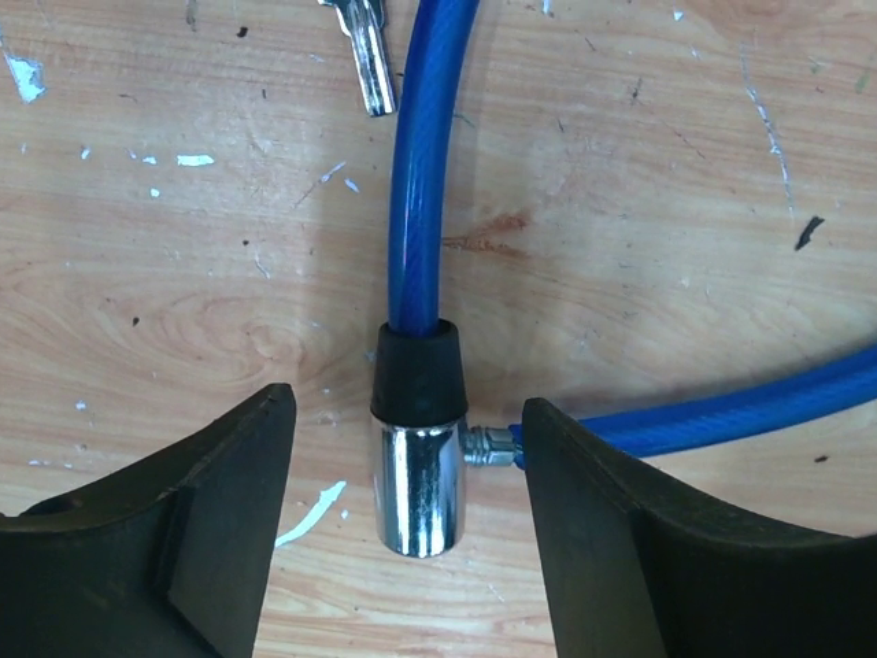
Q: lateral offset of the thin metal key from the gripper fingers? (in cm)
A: left by 0.9
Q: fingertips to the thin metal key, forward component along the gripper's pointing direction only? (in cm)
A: 5.2
